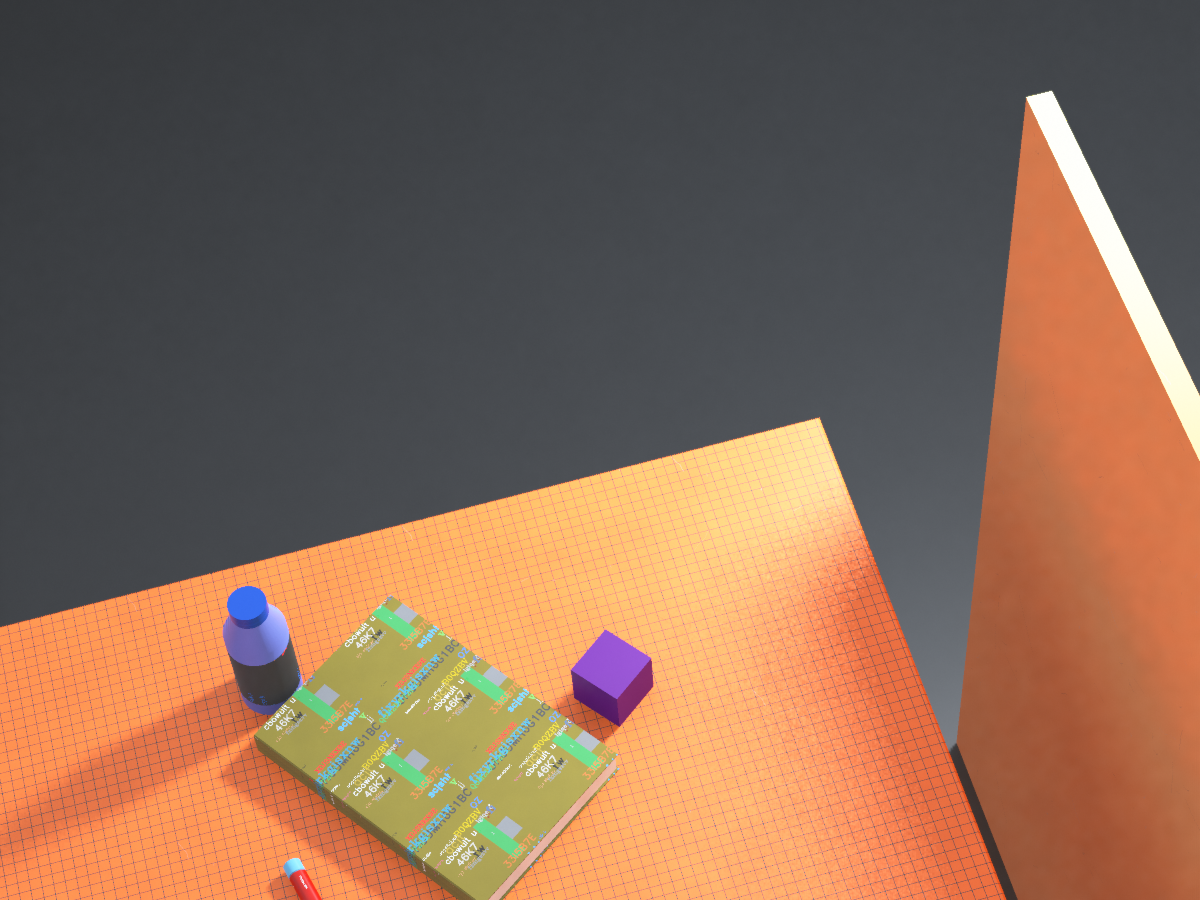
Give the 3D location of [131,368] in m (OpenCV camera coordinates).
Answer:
(-0.538, -0.094, 3.275)

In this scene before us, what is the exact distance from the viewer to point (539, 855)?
2.15 m

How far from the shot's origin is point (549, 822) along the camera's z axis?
7.036ft

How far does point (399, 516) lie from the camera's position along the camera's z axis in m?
3.14

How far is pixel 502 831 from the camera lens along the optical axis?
7.029 feet

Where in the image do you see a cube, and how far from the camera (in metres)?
(612, 678), 2.188 metres

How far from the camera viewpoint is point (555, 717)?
86.40 inches

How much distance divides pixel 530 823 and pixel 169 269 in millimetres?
1382

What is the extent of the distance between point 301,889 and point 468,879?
0.417ft

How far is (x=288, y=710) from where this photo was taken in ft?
7.25

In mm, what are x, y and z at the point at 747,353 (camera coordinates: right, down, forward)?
(168, -110, 3241)

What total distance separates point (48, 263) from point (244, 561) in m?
0.50

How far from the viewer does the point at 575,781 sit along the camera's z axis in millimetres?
2163

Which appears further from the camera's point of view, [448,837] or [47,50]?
[47,50]

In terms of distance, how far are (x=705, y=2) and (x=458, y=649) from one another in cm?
151.3

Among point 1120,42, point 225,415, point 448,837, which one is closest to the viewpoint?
point 448,837

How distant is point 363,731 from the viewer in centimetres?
219.6

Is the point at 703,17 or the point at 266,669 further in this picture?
the point at 703,17
